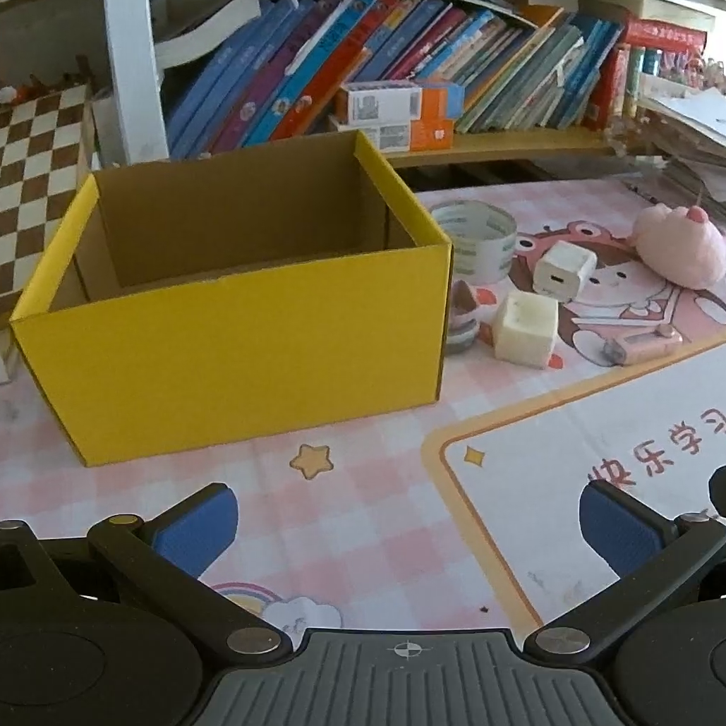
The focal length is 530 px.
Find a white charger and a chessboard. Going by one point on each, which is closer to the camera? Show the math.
White charger: at (564, 271), depth ≈ 43.4 cm
Chessboard: at (21, 190), depth ≈ 37.7 cm
Comparison: 37.7 < 43.4
Closer to the camera: chessboard
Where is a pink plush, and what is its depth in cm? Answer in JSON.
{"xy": [684, 245], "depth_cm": 43.2}
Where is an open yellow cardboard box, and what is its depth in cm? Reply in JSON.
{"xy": [240, 339], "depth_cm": 26.5}
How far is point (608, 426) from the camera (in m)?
0.336
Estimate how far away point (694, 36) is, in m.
0.686
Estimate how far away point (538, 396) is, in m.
0.354
